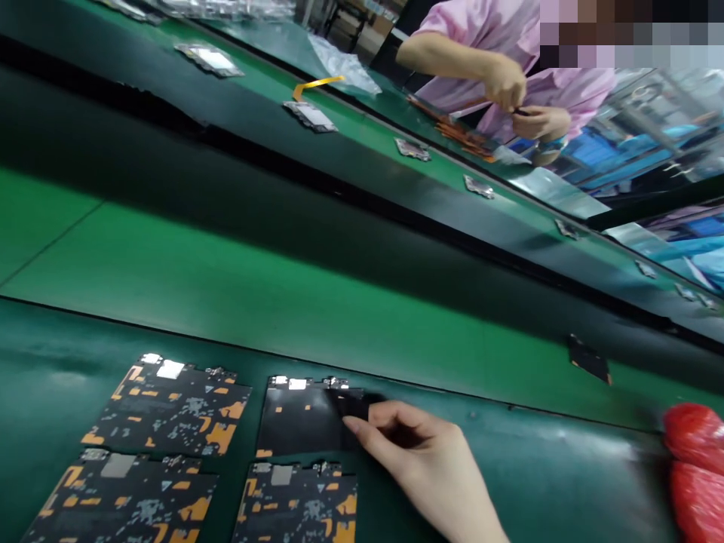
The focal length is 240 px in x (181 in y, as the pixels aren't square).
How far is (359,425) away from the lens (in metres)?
0.201

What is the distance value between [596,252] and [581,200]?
0.300m

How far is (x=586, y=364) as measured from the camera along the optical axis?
49.6cm

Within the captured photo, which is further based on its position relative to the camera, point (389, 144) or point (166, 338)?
point (389, 144)

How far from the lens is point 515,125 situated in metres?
0.701

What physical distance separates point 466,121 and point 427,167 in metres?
0.483

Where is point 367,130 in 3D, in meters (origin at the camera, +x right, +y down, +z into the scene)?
(0.006, -0.379, 0.504)

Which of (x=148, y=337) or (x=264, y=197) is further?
(x=264, y=197)

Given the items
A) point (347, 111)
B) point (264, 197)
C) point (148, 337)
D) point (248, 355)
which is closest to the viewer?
point (148, 337)

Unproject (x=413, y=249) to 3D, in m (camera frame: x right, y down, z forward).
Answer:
(0.076, -0.047, 0.406)

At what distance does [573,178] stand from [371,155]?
3432 mm

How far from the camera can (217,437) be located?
0.159 meters

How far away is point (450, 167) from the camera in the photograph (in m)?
0.610

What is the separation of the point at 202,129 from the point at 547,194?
92.8 cm

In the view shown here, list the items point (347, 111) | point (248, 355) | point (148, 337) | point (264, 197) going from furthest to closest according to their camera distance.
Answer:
point (347, 111), point (264, 197), point (248, 355), point (148, 337)

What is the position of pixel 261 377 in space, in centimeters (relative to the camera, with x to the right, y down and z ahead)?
(-8.7, 12.2, 19.3)

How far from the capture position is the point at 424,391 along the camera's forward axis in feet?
0.893

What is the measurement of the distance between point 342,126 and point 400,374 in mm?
557

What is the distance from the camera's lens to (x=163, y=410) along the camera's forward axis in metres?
0.148

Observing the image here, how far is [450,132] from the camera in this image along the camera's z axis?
69.0cm

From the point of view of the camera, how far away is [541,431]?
34.4cm

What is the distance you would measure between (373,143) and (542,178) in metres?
0.708
